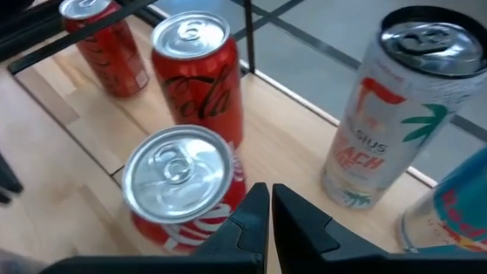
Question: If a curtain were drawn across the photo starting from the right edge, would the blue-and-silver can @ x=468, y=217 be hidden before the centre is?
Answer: yes

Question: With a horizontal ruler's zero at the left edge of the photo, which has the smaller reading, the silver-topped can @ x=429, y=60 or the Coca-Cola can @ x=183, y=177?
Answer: the Coca-Cola can

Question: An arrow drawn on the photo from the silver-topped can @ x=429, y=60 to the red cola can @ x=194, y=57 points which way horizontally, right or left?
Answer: left

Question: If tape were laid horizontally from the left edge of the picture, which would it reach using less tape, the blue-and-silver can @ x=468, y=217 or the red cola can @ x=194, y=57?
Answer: the red cola can

